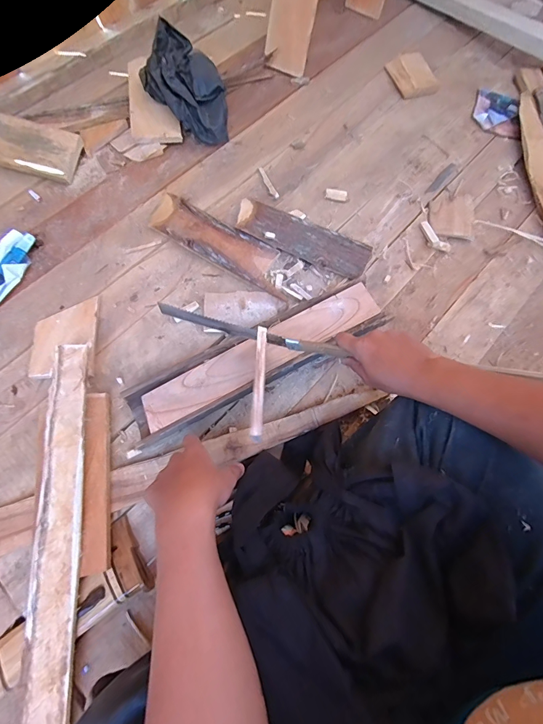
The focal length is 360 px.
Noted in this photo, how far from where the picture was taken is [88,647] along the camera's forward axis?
0.47m

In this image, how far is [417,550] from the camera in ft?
1.11

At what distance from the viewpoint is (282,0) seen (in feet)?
2.53

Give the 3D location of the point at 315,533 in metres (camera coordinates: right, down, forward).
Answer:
(0.047, 0.182, 0.384)

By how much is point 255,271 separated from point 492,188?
510 mm

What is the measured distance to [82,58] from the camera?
796 mm

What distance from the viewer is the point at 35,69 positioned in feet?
2.53

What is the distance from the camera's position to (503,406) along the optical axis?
32.7 cm

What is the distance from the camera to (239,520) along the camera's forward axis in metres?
0.41

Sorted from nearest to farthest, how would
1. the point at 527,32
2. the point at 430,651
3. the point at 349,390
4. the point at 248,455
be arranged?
the point at 430,651, the point at 248,455, the point at 349,390, the point at 527,32

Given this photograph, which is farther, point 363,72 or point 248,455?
point 363,72

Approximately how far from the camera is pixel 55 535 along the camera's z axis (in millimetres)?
456

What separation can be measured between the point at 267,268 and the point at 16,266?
0.42 m

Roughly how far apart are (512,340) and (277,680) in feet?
1.97

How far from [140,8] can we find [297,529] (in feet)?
3.87

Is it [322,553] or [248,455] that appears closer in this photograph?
[322,553]

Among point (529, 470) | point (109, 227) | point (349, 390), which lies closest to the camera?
point (529, 470)

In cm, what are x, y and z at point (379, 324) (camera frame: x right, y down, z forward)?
(16.9, -5.9, 56.6)

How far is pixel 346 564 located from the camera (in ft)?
1.15

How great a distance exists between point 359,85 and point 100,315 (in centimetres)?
79.4

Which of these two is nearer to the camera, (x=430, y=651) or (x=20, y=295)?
(x=430, y=651)

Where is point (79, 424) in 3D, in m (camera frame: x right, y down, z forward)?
(-0.261, 0.085, 0.493)

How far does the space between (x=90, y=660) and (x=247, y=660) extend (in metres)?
0.32
